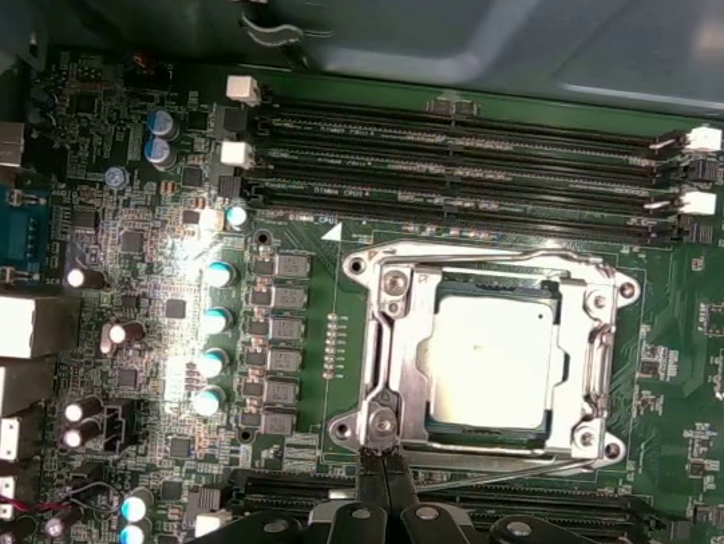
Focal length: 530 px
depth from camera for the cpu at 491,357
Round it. Approx. 18 cm.
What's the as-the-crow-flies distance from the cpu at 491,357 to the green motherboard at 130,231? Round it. Approx. 13 cm.
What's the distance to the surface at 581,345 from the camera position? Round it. Approx. 18 cm.
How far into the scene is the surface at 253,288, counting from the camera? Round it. Approx. 18 cm.
